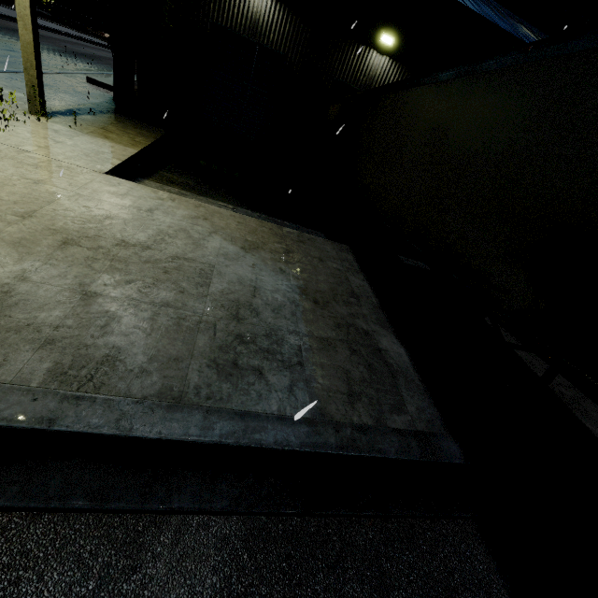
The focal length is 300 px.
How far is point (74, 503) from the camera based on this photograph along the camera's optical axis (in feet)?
6.59

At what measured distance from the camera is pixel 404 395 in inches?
145

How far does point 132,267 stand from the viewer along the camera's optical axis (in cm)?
391

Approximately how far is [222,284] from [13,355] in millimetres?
2320

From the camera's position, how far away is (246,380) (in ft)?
10.0

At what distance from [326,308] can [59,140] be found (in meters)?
7.01

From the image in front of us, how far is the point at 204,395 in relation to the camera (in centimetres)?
276

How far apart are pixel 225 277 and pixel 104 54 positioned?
126 feet

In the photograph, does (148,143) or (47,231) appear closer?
(47,231)

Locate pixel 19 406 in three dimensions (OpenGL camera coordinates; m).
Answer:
(-2.02, -0.78, -2.16)

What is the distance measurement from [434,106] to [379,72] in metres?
9.48

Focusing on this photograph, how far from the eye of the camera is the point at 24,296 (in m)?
2.97

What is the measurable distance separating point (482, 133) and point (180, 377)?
15.9 ft

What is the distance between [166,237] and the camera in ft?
15.8

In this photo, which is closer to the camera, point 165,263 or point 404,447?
point 404,447

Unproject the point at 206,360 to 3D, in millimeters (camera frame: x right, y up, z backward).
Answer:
(-956, -636, -3105)

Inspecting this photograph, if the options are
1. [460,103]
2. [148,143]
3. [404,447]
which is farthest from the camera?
[148,143]

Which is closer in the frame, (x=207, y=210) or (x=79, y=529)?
(x=79, y=529)

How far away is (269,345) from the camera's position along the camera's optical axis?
3.61 m

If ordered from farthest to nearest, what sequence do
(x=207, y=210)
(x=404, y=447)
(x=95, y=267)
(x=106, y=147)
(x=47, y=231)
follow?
(x=106, y=147), (x=207, y=210), (x=47, y=231), (x=95, y=267), (x=404, y=447)

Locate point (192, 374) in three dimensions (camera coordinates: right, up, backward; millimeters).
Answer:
(-1040, -731, -2906)

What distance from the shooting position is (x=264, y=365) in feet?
10.9

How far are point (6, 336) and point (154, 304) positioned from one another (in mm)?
1275
